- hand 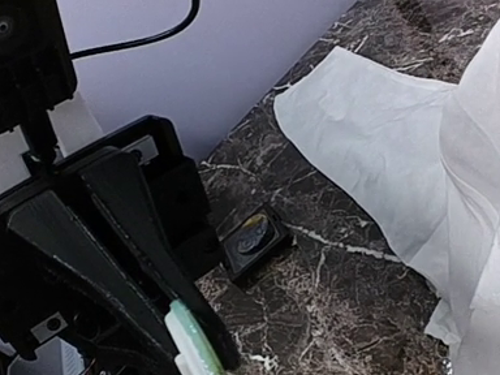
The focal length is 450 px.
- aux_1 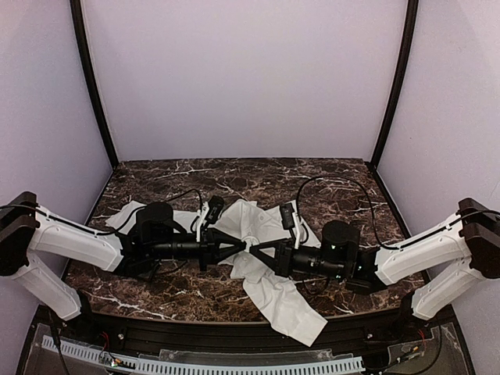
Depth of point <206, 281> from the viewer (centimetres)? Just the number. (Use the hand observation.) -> 45.3
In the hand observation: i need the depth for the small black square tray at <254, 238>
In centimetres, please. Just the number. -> 42.3
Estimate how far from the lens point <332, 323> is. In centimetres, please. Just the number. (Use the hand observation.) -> 31.0
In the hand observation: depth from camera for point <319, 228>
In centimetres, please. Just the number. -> 39.3
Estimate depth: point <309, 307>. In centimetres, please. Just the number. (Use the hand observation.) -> 33.5
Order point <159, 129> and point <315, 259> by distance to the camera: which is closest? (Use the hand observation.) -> point <159, 129>
